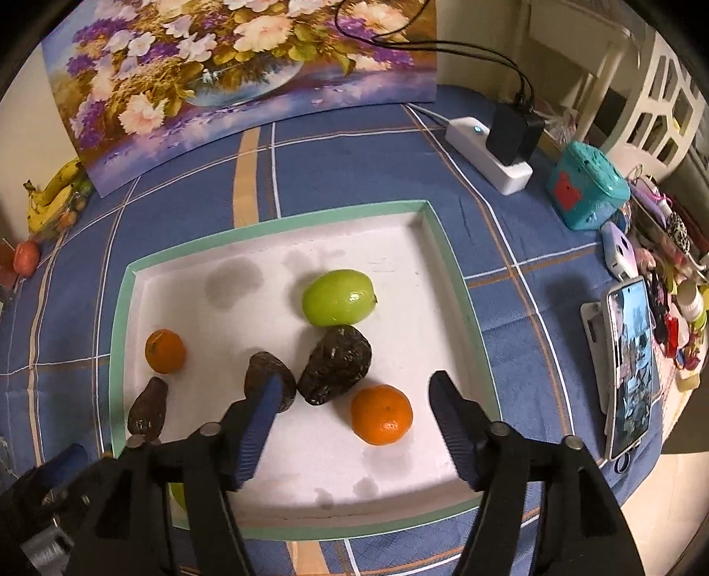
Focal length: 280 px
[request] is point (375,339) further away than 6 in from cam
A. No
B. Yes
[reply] B
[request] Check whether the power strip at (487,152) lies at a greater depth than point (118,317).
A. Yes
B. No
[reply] A
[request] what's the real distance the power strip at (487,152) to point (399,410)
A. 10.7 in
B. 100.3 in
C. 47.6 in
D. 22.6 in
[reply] A
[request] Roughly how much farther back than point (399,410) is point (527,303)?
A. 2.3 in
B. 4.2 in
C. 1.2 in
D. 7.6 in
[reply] A
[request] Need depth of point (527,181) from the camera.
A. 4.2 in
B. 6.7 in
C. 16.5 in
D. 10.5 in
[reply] D
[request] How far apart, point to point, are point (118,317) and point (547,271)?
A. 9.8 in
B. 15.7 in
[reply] B
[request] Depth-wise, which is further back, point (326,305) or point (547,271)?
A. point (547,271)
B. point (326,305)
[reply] A
